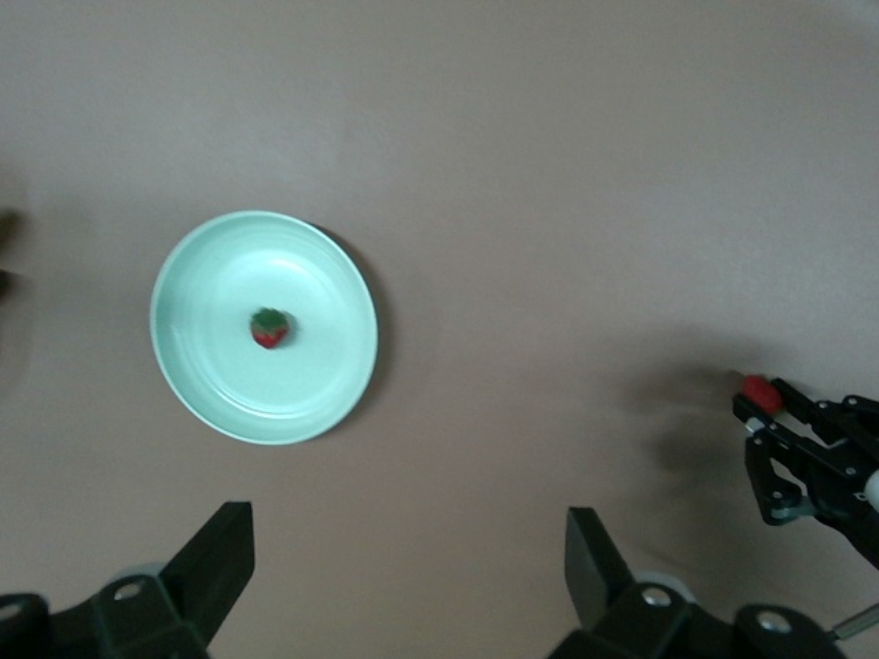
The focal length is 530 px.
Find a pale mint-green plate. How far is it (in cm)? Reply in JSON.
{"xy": [245, 261], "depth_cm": 45.9}
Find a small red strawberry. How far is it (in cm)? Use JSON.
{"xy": [269, 326], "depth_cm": 44.1}
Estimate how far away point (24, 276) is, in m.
0.490
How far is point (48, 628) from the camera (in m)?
0.100
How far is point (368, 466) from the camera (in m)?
0.482
